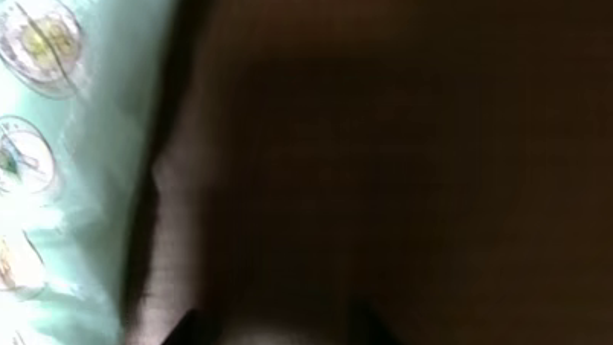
[INFO] the spot at [73, 16] z-depth (inches): 3.0
[INFO] range to the spot at [95, 219] (inches): 3.4
[INFO] depth reading for the spot at [456, 243] (inches): 3.8
[INFO] estimated depth of the spot at [548, 281] (inches): 3.9
[INFO] sensor-to-spot at [102, 135] distance (inches): 3.2
[INFO] estimated depth of the spot at [551, 161] (inches): 3.7
